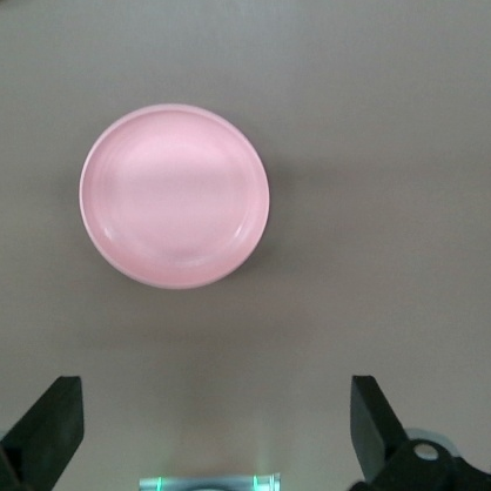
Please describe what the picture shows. The picture shows a round pink plate on a plain greyish-beige surface, with two dark gripper fingers at the lower corners and part of a pale object with bright green highlights at the bottom edge.
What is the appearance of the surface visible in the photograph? A plain, greyish-beige surface
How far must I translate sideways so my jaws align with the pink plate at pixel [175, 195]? For the fingers to line up with the pink plate at pixel [175, 195], the hand should shift 6.7 cm left.
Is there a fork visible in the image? No, there is no fork visible in the image.
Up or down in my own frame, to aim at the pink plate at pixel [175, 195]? To line up on the pink plate at pixel [175, 195], the camera view shows the gripper should go up.
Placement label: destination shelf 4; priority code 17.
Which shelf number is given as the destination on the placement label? Shelf 4
